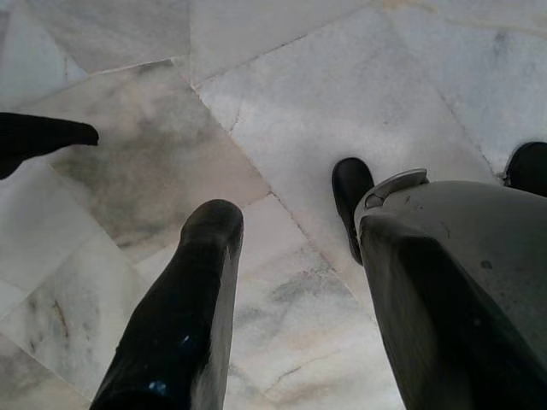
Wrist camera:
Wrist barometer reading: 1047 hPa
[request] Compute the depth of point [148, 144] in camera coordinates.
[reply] 62.7 cm
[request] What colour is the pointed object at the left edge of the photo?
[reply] It is black.
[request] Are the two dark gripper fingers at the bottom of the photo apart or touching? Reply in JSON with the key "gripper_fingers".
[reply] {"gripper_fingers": "apart"}
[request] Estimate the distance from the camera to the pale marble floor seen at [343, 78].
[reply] 57.5 cm
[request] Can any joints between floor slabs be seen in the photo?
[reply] Yes, lines between the slabs are visible.
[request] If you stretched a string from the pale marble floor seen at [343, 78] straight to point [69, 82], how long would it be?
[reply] 48.7 cm
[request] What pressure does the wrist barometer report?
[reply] 1047 hPa
